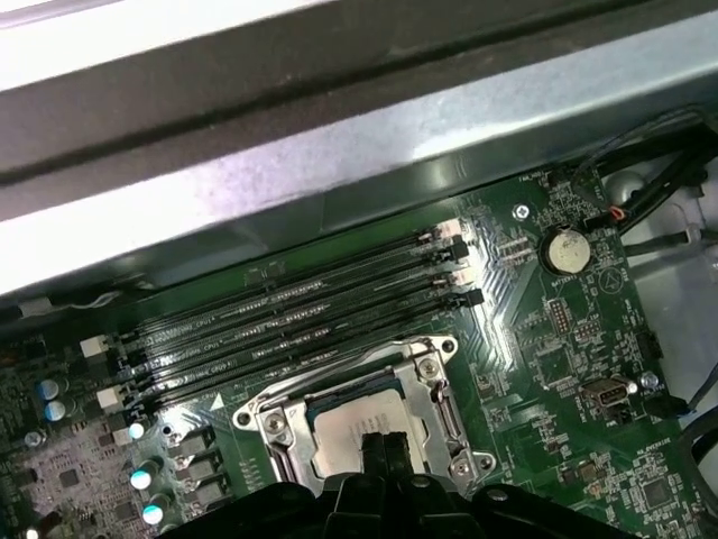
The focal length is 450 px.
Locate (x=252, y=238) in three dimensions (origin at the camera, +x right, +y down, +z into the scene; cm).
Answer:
(-3.8, -1.3, 16.1)

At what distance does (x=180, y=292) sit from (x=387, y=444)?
109 millimetres

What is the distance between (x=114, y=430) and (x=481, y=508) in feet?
0.47

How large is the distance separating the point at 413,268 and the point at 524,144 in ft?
0.25

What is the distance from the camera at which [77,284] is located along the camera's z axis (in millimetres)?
143

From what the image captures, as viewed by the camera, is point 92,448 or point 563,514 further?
point 92,448

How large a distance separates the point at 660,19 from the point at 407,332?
15.8 centimetres

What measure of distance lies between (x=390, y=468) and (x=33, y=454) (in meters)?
0.16

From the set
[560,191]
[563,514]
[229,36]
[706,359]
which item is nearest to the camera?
[229,36]

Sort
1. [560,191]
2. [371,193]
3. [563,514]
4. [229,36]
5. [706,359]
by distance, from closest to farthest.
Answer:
[229,36] → [563,514] → [371,193] → [560,191] → [706,359]

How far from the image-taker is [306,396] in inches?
7.49

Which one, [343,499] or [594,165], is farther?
[594,165]

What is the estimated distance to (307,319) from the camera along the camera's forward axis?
0.19 metres

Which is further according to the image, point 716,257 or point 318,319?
point 716,257

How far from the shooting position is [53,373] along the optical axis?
18.5 cm

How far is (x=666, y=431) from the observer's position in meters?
0.21

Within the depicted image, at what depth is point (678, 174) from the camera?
220mm

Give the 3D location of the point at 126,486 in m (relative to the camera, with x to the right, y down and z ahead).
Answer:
(-0.098, 0.090, 0.187)

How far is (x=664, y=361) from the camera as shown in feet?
0.74

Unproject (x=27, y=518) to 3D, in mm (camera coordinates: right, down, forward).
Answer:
(-137, 101, 183)

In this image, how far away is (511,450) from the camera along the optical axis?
0.20 meters

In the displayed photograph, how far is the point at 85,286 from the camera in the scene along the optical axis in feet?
0.50

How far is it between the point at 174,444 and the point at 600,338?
7.85 inches
